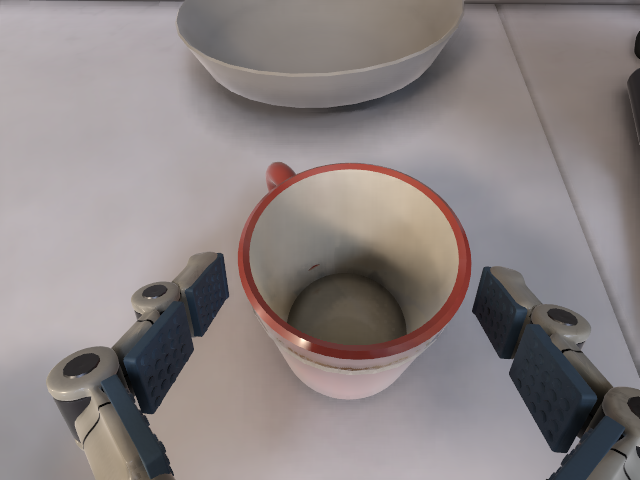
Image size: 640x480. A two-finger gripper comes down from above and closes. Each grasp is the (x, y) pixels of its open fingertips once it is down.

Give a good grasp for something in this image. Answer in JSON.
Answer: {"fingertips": [[268, 340], [423, 321]]}

